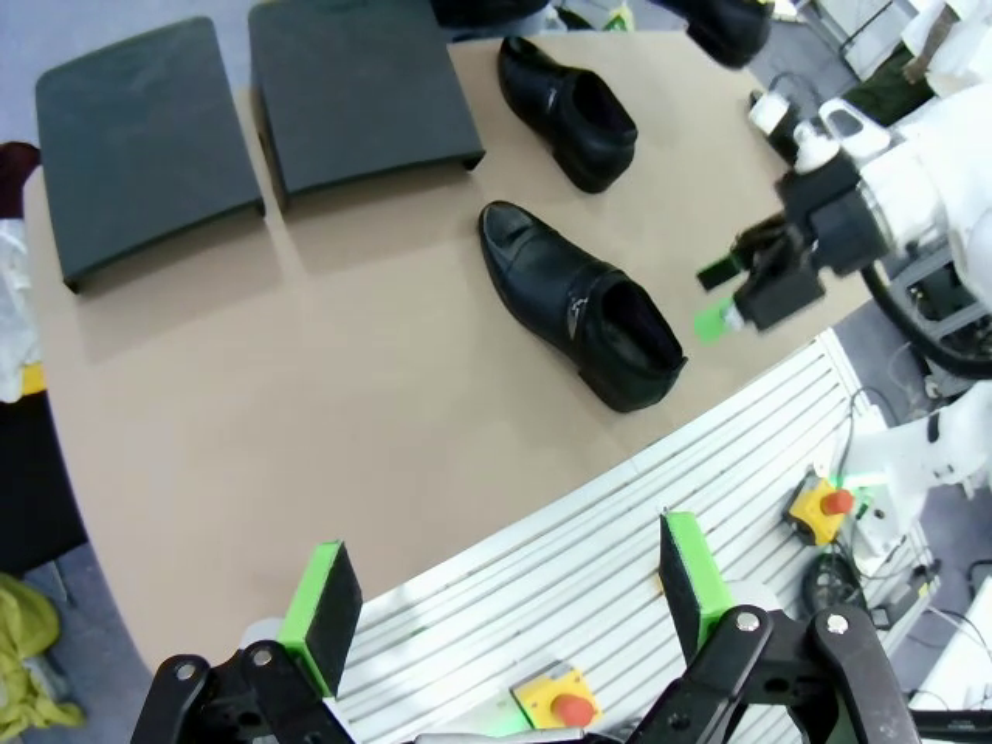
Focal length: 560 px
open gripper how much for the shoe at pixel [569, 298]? Roughly 10.0 centimetres
